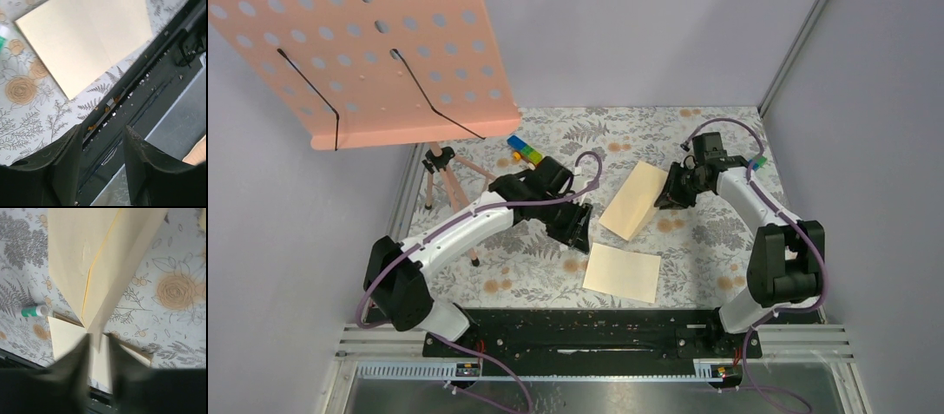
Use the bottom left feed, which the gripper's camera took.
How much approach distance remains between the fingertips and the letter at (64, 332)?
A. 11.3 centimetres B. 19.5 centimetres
A. 11.3 centimetres
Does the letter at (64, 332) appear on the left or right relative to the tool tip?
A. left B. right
A. left
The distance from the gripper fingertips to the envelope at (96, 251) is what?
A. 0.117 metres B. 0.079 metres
A. 0.117 metres
